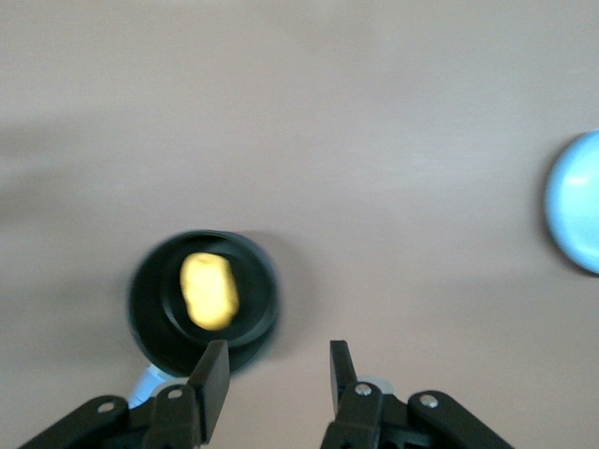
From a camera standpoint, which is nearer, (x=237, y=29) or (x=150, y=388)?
(x=150, y=388)

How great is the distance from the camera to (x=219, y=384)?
145 mm

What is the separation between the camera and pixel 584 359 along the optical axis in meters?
0.480

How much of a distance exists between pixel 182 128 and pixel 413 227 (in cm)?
32.7

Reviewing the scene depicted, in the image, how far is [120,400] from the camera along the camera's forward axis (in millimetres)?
110

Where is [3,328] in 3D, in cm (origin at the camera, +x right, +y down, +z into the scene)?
(-39.5, 13.6, 47.5)

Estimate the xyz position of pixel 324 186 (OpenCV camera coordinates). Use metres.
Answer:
(0.029, -0.051, 0.471)

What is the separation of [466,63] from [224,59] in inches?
12.39

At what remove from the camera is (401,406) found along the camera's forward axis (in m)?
0.114

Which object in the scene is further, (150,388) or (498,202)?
(498,202)

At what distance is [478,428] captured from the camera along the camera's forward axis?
94 millimetres

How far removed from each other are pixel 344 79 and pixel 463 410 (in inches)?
17.25

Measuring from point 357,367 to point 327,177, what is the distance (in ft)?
0.833

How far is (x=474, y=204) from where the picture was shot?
0.473 metres

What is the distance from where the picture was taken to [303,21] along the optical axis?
46.4 cm

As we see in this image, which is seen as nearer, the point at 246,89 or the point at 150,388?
the point at 150,388

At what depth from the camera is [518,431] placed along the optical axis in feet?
1.582
